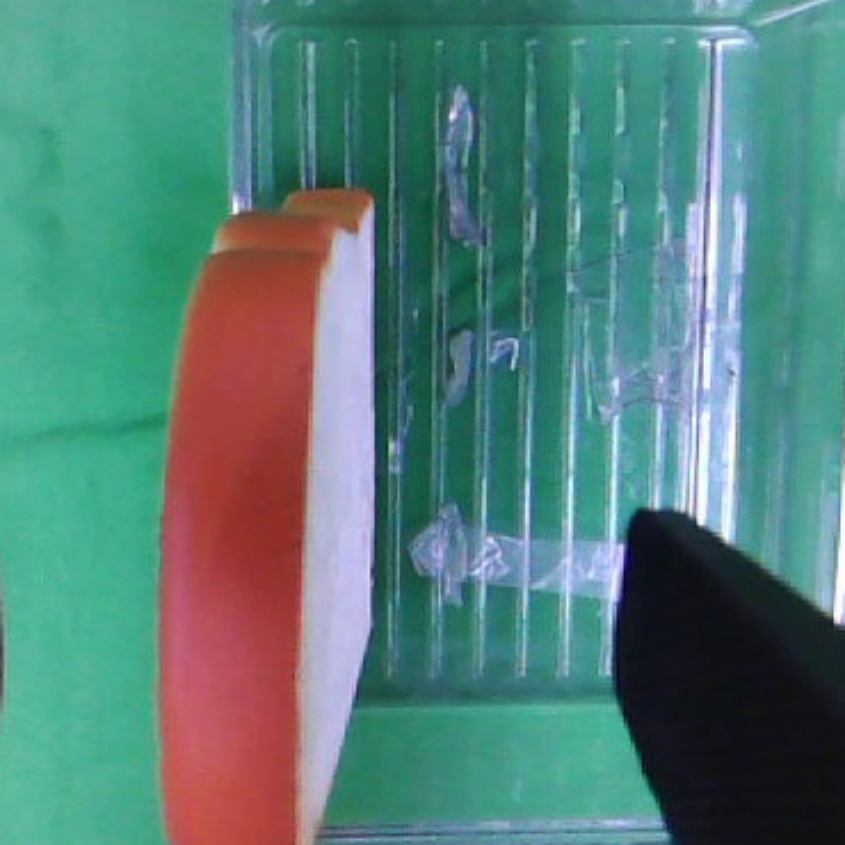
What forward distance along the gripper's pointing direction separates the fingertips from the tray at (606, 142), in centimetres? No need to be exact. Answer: About 17 cm.
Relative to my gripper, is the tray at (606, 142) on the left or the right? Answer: My answer: right.
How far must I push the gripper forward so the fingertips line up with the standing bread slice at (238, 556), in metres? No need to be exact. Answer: I'd say 0.02 m.
